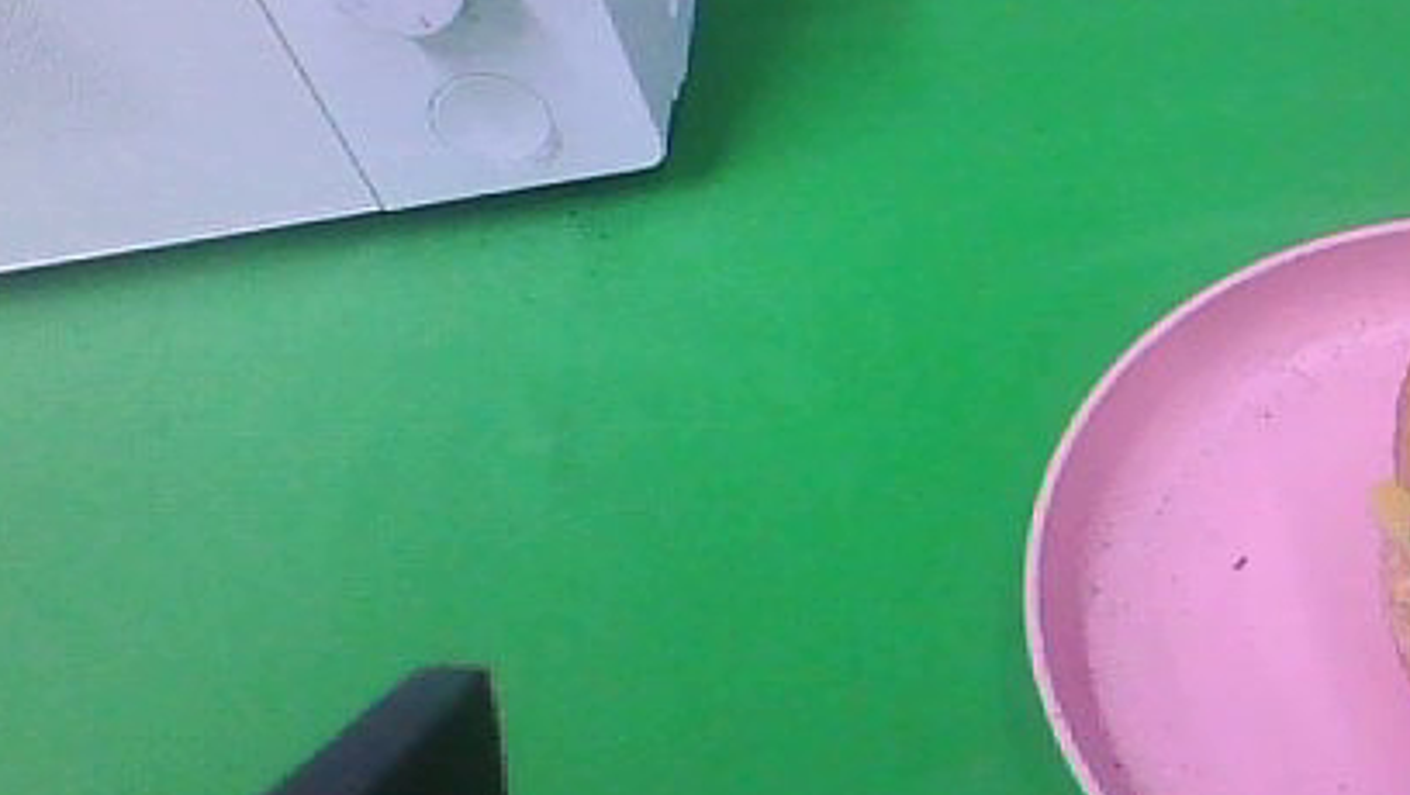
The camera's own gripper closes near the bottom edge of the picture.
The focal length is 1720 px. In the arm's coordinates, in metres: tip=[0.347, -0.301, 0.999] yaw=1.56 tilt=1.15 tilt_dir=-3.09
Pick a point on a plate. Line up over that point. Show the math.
Plate: at (1211, 616)
Spot straight below the gripper: below the image
Offset right in the image ≈ 0.035 m
Offset up in the image ≈ 0.164 m
Image right, in the arm's axes = (cos(yaw), sin(yaw)) = (cos(1.56), sin(1.56)) = (0.011, 1.000)
Image up, in the arm's axes = (-sin(yaw), cos(yaw)) = (-1.000, 0.011)
Move = offset right · image right + offset up · image up = 0.035 · (0.011, 1.000) + 0.164 · (-1.000, 0.011) = (-0.164, 0.037) m
New position = tip + move = (0.347, -0.301) + (-0.164, 0.037) = (0.183, -0.264) m
Distance to move = √((-0.164)² + 0.037²) = 0.168 m
Already lined up (within 0.02 m)? 0.168 ≥ 0.02, so no
